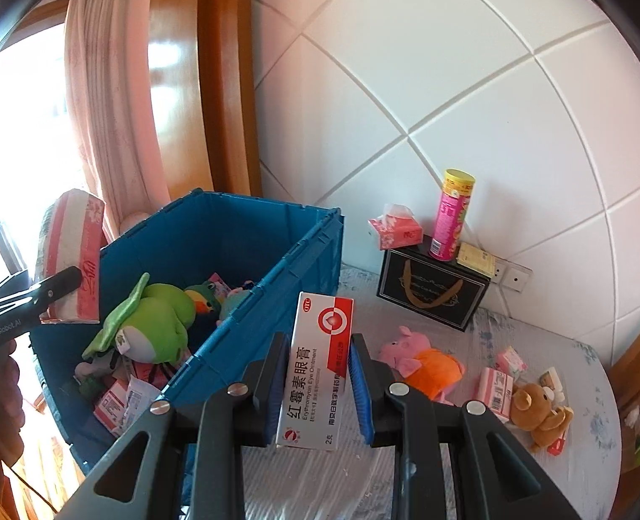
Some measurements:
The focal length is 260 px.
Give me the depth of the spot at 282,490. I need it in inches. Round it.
13 inches.
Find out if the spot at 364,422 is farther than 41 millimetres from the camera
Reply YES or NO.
YES.
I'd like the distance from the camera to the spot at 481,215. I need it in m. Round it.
0.57 metres.
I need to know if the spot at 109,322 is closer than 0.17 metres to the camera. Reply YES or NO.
NO.
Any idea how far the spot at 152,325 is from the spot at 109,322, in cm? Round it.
8 centimetres.
